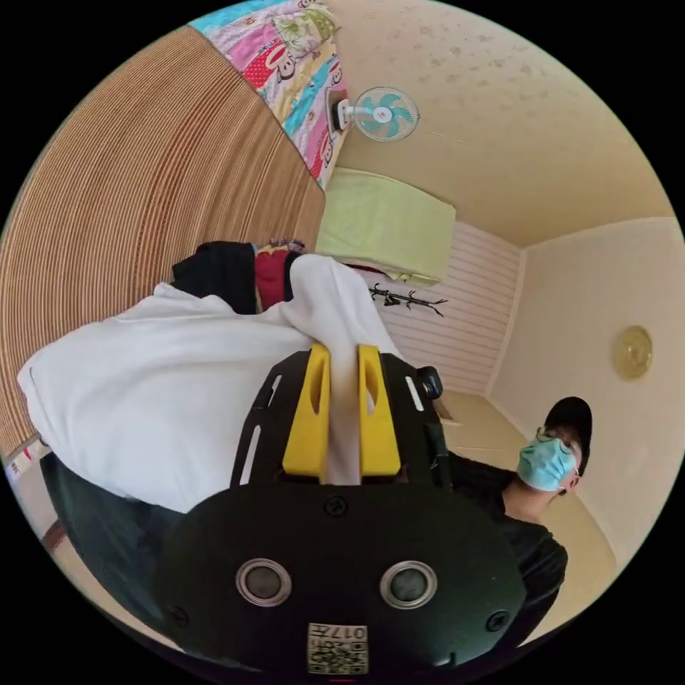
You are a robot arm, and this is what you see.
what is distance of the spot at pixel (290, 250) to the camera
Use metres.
0.741 m.
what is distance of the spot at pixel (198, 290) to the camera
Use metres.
0.377 m.
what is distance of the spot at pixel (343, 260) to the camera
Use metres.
1.812 m.
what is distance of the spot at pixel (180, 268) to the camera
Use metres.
0.327 m.
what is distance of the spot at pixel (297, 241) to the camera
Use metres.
0.841 m.
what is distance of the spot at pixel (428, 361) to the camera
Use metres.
2.331 m.
